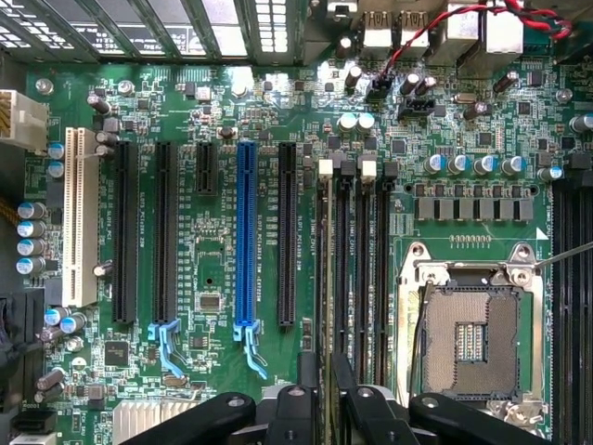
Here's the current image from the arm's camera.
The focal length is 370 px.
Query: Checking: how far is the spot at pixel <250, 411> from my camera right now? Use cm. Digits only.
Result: 10
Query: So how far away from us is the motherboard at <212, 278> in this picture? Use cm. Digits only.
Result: 19
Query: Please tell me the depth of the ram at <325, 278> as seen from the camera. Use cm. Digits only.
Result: 19
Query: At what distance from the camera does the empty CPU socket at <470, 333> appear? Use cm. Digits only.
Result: 19
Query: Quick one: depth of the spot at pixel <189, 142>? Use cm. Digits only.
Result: 19
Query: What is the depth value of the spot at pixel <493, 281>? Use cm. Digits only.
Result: 19
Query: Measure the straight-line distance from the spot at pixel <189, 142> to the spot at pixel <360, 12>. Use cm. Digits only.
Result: 11
